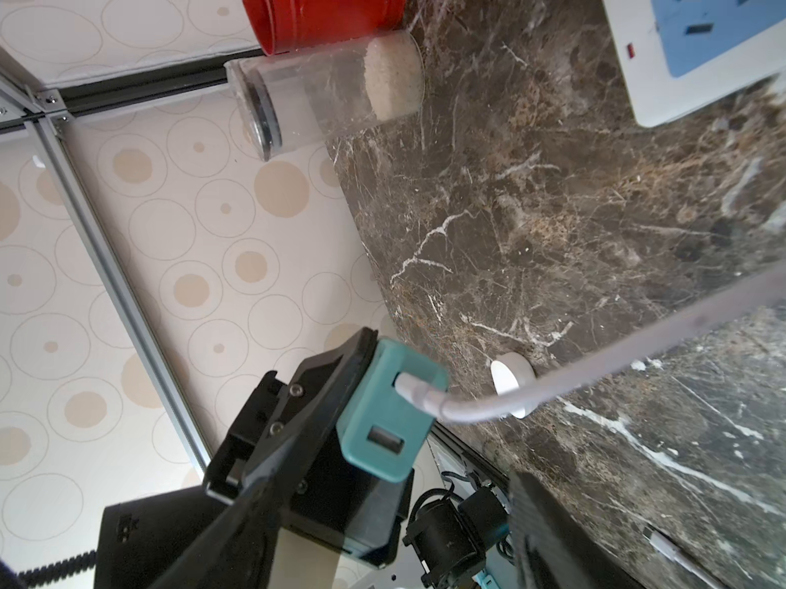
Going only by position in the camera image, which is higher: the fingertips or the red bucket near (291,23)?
The red bucket near (291,23).
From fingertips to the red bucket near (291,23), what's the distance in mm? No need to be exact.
Approximately 300 mm.
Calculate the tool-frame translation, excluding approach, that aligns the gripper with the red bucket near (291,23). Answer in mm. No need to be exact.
81 mm left, then 148 mm up.
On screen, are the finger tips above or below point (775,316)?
Below.
